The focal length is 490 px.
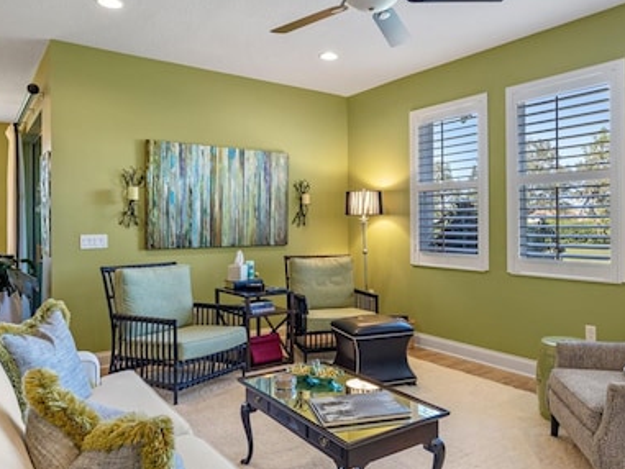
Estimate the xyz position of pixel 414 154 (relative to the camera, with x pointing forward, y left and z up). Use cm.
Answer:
(516, -109, 84)

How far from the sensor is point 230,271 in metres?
4.81

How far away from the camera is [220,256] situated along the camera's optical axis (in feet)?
17.1

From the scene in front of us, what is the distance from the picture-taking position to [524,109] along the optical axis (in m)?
4.11

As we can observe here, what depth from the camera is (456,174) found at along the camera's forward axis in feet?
15.5

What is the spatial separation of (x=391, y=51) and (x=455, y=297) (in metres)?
2.40

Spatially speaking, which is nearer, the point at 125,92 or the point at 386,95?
the point at 125,92

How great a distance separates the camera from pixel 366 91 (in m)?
5.77

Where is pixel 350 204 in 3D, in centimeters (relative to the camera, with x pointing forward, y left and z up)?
(535, -42, 33)

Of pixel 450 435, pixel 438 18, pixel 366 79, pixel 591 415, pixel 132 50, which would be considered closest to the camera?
pixel 591 415

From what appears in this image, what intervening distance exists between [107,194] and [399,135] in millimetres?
2986

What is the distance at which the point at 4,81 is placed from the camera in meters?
5.57

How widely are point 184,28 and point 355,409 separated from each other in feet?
10.7

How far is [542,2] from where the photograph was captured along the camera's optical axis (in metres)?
3.40

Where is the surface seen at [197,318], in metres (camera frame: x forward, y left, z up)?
(4.34, 0.97, -0.72)

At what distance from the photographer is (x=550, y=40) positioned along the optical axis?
12.7 ft

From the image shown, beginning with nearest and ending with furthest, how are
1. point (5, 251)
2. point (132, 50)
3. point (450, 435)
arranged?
point (450, 435)
point (132, 50)
point (5, 251)

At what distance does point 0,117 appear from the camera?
24.2ft

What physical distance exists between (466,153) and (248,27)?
227 centimetres

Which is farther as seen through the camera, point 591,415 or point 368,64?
point 368,64

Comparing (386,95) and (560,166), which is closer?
(560,166)

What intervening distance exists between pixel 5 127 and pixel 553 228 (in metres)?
7.80

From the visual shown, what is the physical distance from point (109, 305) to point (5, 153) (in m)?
5.01
